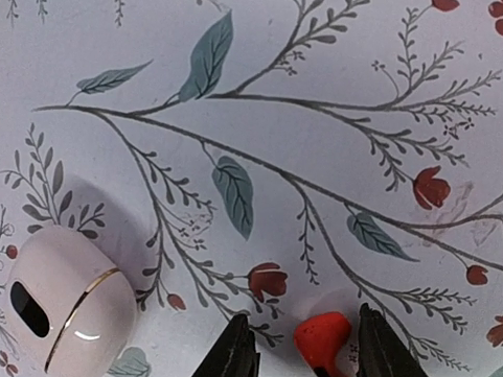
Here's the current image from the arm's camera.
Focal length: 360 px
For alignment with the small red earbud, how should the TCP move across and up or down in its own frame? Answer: Right 0.005 m and down 0.000 m
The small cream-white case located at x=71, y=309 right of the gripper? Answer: Nope
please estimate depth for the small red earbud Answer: 0.091 m
